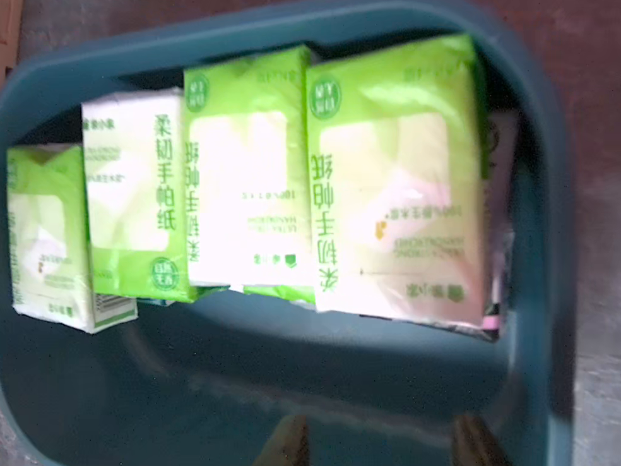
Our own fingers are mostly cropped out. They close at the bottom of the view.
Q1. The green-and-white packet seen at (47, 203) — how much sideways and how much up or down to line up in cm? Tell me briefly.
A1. Correction is 14 cm to the left and 1 cm up.

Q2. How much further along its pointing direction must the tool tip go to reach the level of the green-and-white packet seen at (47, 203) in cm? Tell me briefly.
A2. 10 cm forward.

